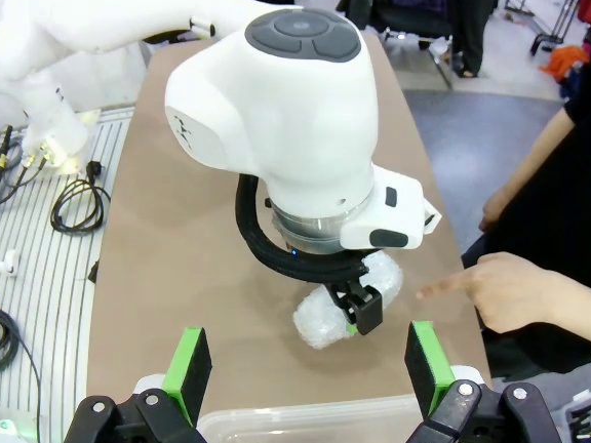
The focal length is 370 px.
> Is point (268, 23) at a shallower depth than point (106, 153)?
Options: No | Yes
Yes
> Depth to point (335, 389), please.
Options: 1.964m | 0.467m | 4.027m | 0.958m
0.467m
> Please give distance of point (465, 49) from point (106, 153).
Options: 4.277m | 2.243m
2.243m
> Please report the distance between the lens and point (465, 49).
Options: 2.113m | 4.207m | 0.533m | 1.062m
2.113m
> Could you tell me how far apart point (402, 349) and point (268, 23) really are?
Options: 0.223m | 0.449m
0.449m
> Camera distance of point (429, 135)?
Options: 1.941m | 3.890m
1.941m
